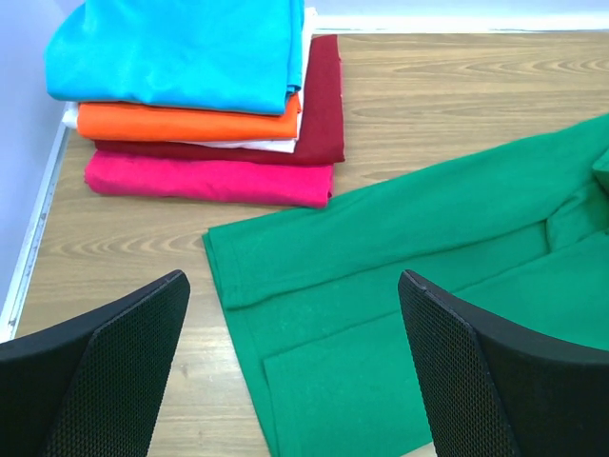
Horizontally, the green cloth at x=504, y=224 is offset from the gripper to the right.
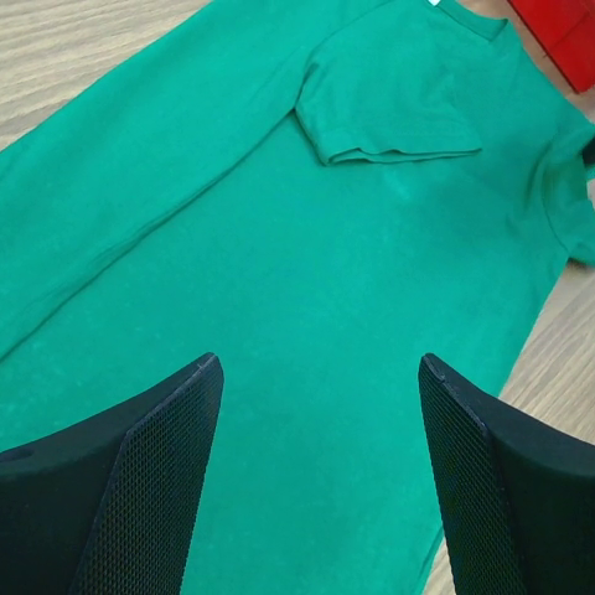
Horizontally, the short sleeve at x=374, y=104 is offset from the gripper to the right.
